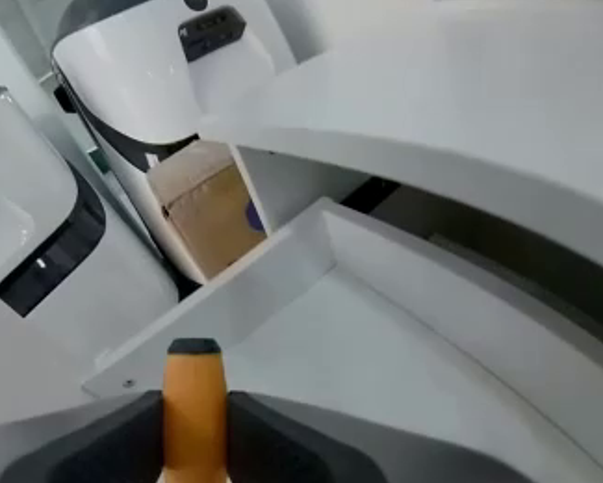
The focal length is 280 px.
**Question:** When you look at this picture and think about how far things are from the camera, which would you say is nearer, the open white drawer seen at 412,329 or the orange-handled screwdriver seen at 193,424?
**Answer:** Looks like the orange-handled screwdriver.

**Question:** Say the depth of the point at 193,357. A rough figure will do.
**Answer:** 96mm from the camera.

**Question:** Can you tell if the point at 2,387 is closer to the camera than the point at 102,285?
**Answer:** Yes.

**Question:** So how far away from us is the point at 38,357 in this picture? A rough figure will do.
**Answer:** I'd say 146mm.

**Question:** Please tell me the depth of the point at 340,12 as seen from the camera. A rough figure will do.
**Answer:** 652mm, roughly.

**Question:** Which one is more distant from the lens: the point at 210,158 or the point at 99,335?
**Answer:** The more distant is the point at 99,335.

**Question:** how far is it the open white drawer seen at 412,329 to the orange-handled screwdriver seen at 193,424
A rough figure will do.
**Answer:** Roughly 216mm.

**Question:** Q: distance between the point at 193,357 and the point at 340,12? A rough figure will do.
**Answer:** Close to 856mm.

